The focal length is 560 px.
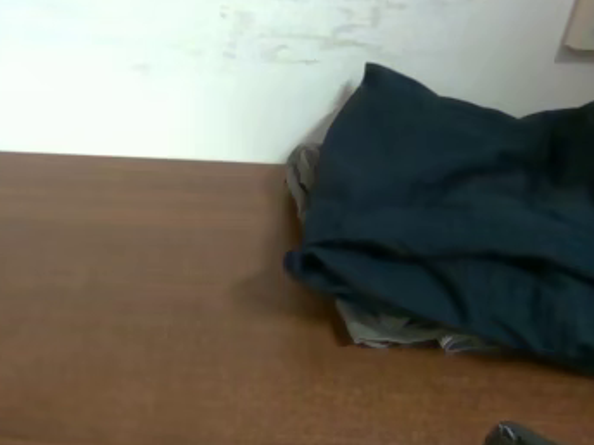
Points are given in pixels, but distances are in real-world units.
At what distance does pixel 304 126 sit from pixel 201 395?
1.189ft

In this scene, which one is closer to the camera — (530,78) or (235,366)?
(235,366)

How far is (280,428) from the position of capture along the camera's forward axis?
311 mm

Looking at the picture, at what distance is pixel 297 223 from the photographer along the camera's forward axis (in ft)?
1.704

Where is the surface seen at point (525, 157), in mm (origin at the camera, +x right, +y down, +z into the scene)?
(182, -52, 482)

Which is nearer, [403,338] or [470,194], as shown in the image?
[403,338]

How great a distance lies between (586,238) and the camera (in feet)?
1.203

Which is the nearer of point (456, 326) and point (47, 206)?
point (456, 326)

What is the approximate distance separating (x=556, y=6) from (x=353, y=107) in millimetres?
240

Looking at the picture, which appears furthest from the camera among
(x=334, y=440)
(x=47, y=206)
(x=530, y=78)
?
(x=530, y=78)

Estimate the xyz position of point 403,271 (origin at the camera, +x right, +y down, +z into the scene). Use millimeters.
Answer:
(65, 31, 361)

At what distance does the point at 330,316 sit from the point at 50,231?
24.8 centimetres

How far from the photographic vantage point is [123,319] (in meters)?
0.373

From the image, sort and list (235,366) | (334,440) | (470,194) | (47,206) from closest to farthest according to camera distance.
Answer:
(334,440) < (235,366) < (470,194) < (47,206)

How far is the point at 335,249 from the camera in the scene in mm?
363

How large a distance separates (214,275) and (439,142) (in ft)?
0.687

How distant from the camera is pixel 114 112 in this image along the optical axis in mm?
586

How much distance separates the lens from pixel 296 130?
0.616 metres

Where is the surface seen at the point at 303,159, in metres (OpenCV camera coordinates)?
(0.004, -0.056, 0.506)

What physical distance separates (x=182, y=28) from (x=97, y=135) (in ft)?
0.487

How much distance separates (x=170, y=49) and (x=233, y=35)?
0.216ft

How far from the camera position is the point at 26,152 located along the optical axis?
596 millimetres

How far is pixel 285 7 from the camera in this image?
0.555m
